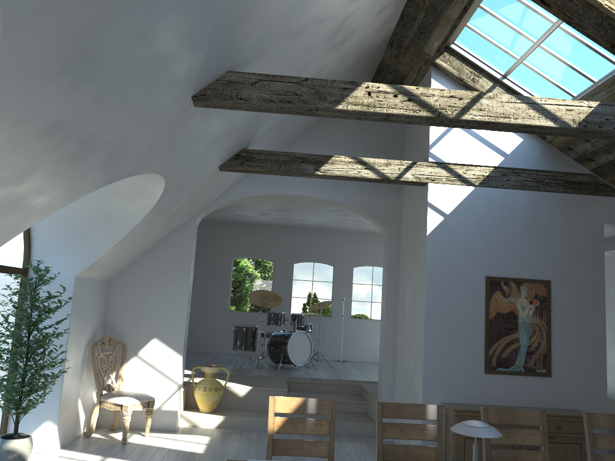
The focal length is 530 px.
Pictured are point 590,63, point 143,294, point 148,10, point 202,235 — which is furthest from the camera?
point 202,235

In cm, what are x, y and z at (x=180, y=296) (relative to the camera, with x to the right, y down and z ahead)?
(-164, 85, 688)

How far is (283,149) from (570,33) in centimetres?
367

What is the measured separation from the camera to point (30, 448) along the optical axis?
189 inches

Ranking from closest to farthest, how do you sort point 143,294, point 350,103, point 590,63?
1. point 350,103
2. point 590,63
3. point 143,294

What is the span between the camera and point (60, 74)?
8.79 feet

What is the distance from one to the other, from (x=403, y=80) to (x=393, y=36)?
32.1 inches

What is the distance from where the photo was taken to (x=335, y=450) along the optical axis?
620 centimetres

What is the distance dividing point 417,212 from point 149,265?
3.47 metres

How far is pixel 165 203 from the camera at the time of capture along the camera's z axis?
570 centimetres

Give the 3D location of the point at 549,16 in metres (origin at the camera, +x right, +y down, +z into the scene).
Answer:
(2.23, -1.98, 4.92)

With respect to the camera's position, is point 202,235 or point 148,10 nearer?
point 148,10

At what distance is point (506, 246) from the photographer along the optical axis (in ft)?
19.5

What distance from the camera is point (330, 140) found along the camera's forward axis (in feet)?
24.0

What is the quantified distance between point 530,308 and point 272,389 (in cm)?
363

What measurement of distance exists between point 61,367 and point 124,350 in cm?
115

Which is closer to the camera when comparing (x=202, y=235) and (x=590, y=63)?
(x=590, y=63)

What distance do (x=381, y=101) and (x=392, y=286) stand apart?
140 inches

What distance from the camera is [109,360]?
645 centimetres

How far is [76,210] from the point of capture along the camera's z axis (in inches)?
218

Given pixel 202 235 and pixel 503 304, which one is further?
pixel 202 235

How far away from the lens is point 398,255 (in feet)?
23.4

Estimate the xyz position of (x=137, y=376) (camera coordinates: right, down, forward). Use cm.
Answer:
(-214, 183, 671)
